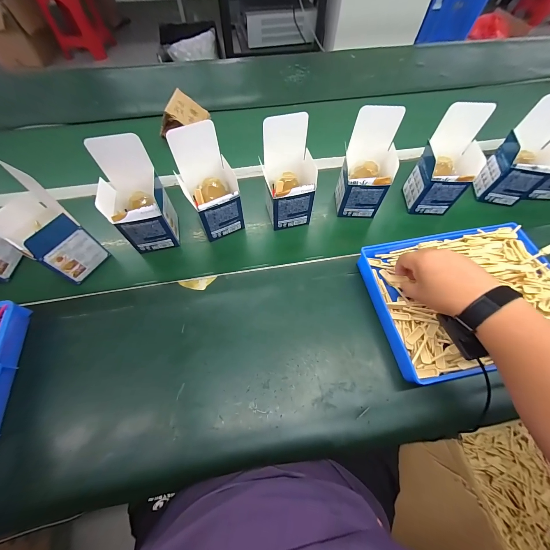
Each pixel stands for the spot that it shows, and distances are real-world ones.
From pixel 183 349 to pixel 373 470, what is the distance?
1.360 feet

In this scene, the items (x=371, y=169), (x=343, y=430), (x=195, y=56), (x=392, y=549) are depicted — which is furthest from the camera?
(x=195, y=56)

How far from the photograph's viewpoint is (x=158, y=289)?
43.8 centimetres

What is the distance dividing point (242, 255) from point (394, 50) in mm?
1065

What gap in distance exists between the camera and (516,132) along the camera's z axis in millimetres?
484

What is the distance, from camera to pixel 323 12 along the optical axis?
5.303ft

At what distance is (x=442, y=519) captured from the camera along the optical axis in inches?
17.24

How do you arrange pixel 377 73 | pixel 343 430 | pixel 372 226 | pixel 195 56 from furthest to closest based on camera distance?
pixel 195 56, pixel 377 73, pixel 372 226, pixel 343 430

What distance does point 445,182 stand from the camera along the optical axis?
1.511ft

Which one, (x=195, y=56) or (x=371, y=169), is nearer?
(x=371, y=169)

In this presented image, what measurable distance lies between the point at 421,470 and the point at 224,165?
2.378 feet

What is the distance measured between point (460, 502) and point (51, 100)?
4.909ft

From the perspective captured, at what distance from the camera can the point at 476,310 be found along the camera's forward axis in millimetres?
285

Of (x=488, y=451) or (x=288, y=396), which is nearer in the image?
(x=288, y=396)

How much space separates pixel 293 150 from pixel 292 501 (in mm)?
526

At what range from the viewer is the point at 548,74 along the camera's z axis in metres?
0.82

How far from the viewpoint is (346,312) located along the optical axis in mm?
422

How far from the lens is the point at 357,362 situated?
1.258 feet

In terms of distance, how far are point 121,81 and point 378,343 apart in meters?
1.14

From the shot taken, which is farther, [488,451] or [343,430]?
[488,451]

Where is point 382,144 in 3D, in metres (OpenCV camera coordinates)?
(0.208, -0.253, 0.460)

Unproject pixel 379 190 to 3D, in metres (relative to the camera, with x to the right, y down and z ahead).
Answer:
(0.202, -0.163, 0.462)

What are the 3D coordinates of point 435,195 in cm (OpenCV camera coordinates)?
(32.6, -16.3, 48.6)
